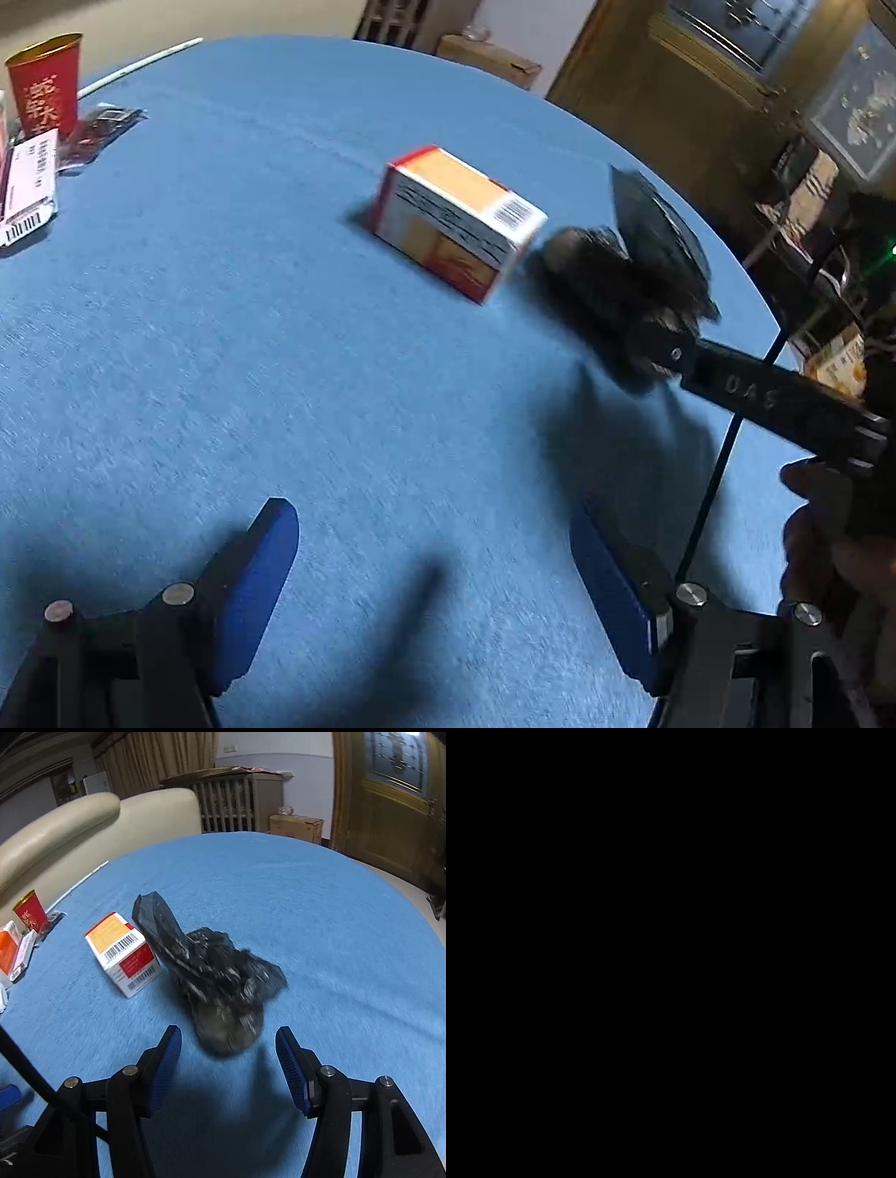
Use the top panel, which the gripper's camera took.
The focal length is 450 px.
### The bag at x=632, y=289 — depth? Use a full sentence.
Looking through the camera, the bag at x=632, y=289 is about 23.5 centimetres away.

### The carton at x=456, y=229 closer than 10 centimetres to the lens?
no

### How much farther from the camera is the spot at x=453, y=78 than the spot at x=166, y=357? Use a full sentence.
The camera's distance to the spot at x=453, y=78 is greater than its distance to the spot at x=166, y=357 by 33.5 centimetres.

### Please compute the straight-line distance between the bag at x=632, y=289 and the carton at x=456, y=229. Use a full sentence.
Measured point to point, the bag at x=632, y=289 and the carton at x=456, y=229 are 10.4 centimetres apart.

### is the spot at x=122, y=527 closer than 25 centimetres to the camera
yes

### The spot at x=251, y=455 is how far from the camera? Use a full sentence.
The image puts the spot at x=251, y=455 at a depth of 15.1 centimetres.

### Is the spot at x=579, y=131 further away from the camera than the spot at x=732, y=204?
no

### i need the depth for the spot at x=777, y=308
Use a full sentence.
The spot at x=777, y=308 sits 215.9 centimetres from the camera.

